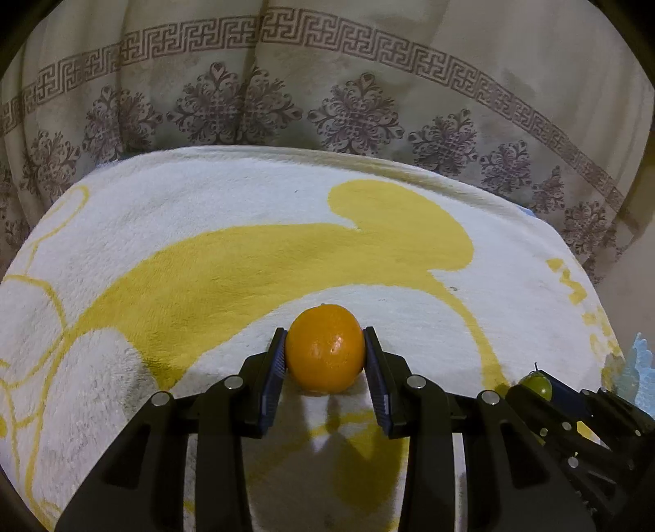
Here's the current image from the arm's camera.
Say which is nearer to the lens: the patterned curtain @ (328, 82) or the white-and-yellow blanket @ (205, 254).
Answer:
white-and-yellow blanket
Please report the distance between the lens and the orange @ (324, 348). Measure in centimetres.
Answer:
10.0
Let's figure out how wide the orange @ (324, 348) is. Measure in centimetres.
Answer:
3.6
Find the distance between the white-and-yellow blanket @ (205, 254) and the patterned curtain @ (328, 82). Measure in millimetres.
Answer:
267
